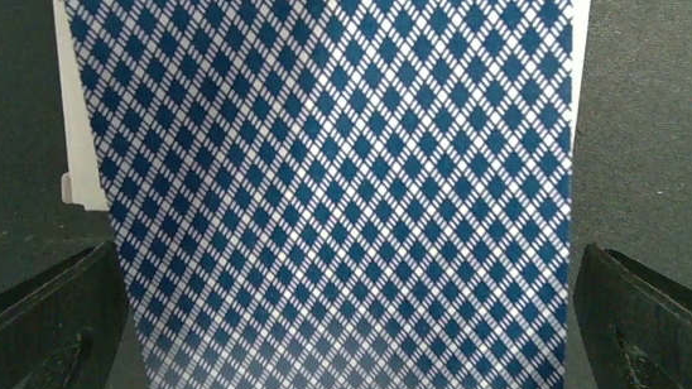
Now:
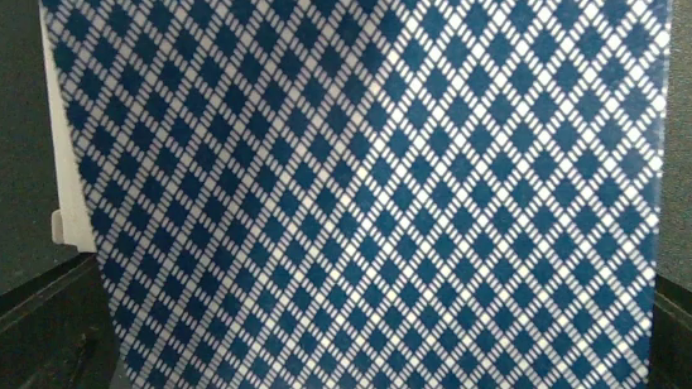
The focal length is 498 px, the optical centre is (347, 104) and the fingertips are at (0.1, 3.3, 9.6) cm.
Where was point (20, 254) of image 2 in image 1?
[31, 219]
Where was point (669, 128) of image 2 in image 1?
[612, 103]
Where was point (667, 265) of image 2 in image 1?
[613, 226]
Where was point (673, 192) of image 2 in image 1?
[617, 160]
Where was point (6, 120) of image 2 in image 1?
[18, 97]
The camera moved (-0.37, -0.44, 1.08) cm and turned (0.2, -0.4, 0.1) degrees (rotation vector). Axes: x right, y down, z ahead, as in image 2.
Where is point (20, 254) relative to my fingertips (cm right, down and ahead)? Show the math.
Same point in image 1: (31, 219)
Lens distortion: small
With the camera's turn undone = (31, 219) rotated by (-0.2, 0.4, -0.1) degrees = (36, 221)
Parallax in y = 221 − 254 = -33 px
Pixels from centre = 221 − 104 = 117 px
Depth = (focal length × move down − pixels from centre × move ahead) / parallax = (498 × (-0.44) − 117 × 1.08) / (-33) = (-219.12 − 126.36) / (-33) = -345.48 / (-33) = 10.5 cm
Right of the camera = (x − centre x) × depth / focal length = (20 − 347) × 10.5 / 498 = -6.9 cm
Down from the camera = (y − centre y) × depth / focal length = (254 − 104) × 10.5 / 498 = 3.2 cm
Offset = (right, down, depth) − fingertips = (-6.9, 3.2, 10.5) − (0.1, 3.3, 9.6) = (-7.0, -0.1, 0.9) cm
Is that point where the fingertips would close? no
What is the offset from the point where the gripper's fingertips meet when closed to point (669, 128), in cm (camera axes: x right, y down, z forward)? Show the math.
Same point in image 1: (612, 103)
Lens distortion: small
With the camera's turn undone = (612, 103) rotated by (-0.2, 0.4, -0.1) degrees = (616, 104)
Parallax in x = 616 − 669 = -53 px
Pixels from centre = 616 − 347 = 269 px
Depth = (focal length × move right − pixels from centre × move ahead) / parallax = (498 × (-0.37) − 269 × 1.08) / (-53) = (-184.26 − 290.52) / (-53) = -474.78 / (-53) = 9.0 cm
Right of the camera = (x − centre x) × depth / focal length = (669 − 347) × 9.0 / 498 = 5.8 cm
Down from the camera = (y − centre y) × depth / focal length = (128 − 104) × 9.0 / 498 = 0.4 cm
Offset = (right, down, depth) − fingertips = (5.8, 0.4, 9.0) − (0.1, 3.3, 9.6) = (5.7, -2.9, -0.6) cm
Is that point where the fingertips would close? no
